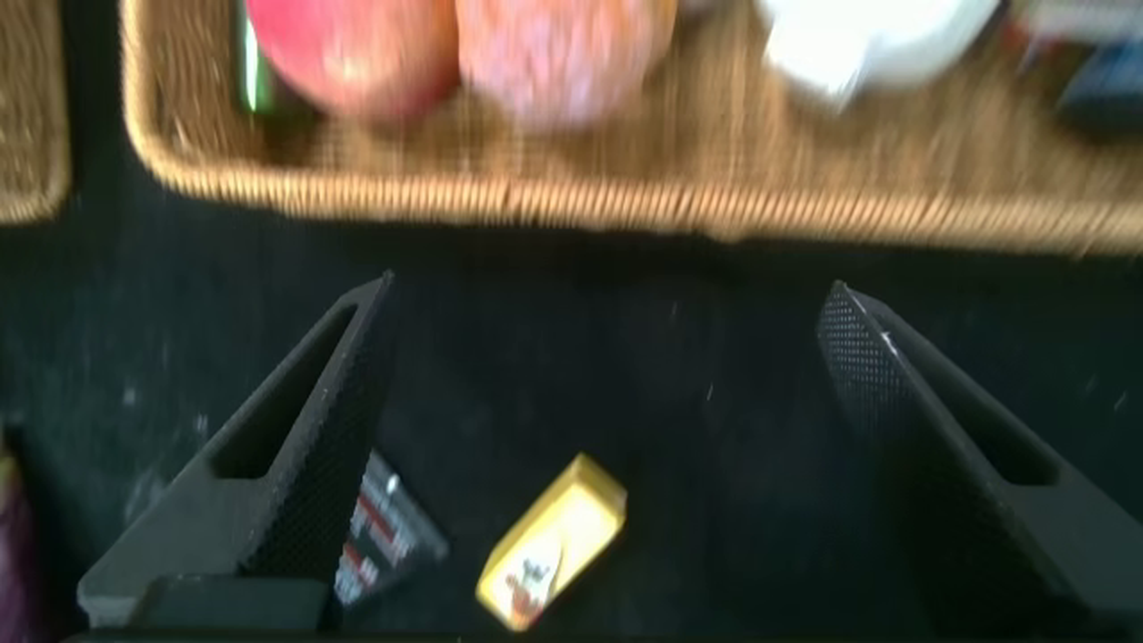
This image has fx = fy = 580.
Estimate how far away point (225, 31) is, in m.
0.221
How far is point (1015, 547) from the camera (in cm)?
7.2
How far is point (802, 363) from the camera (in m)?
0.245
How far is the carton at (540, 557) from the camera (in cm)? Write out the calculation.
Physical size ≈ 7.1 cm
Edge pixels: (492, 612), (611, 479)
Size in pixels = √((611 - 492)² + (612 - 479)²) = 178 px
Distance = focal length × physical size / size in pixels = 580 × 7.1 / 178 = 23.1 cm
